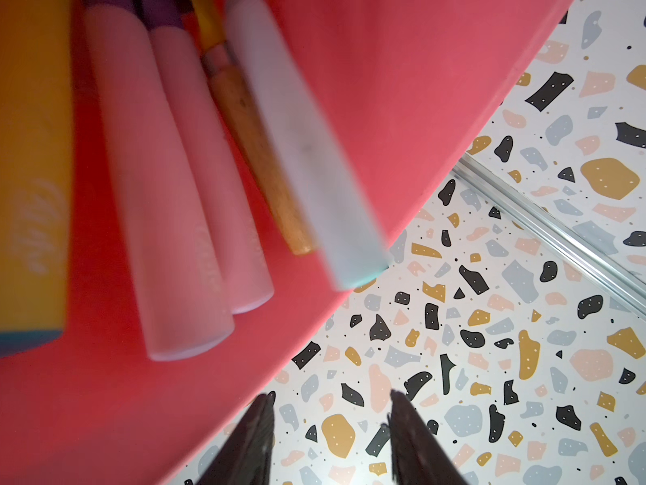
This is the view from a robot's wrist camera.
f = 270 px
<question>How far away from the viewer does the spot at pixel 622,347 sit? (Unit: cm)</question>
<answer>About 43.5 cm.</answer>
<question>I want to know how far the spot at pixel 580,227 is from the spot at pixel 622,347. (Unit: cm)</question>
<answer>About 20.3 cm.</answer>
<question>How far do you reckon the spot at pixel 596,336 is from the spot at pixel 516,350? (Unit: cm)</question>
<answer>About 13.4 cm.</answer>
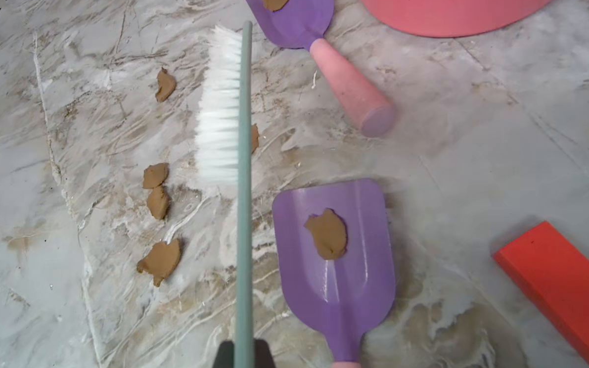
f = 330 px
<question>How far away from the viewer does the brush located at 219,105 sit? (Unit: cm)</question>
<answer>About 12.1 cm.</answer>
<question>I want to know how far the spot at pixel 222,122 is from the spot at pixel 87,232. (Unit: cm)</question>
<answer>About 24.5 cm.</answer>
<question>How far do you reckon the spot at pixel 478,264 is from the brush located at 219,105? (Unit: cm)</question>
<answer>About 17.8 cm.</answer>
